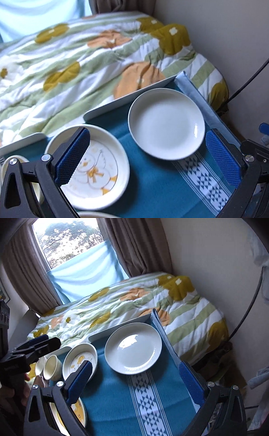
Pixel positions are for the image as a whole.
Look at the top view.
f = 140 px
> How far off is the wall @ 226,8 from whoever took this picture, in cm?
53.3
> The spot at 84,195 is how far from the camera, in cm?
21.9
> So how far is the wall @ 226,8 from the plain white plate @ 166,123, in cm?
82.9
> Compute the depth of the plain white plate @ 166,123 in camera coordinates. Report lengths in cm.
31.7
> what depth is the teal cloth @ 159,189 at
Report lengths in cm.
24.2
